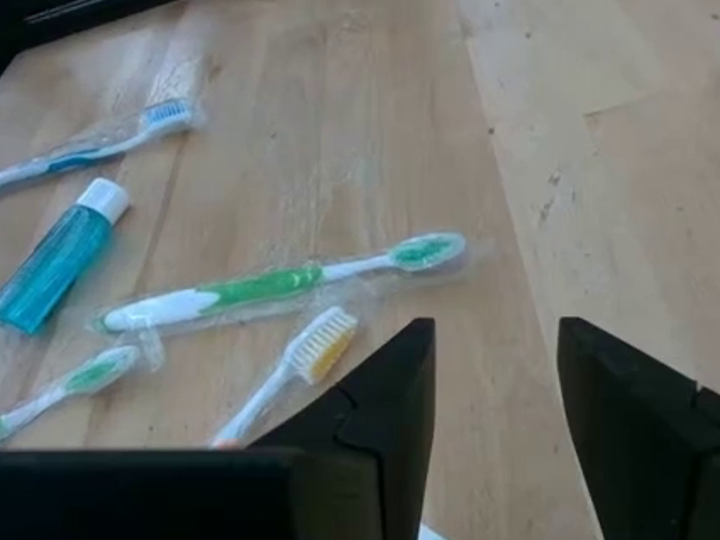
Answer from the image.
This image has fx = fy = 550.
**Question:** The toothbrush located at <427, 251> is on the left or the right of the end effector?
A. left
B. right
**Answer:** A

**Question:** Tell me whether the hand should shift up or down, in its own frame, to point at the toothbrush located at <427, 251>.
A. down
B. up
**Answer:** A

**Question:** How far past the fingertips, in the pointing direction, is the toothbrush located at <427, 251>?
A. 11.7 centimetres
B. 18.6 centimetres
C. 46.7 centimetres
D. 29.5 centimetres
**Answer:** A

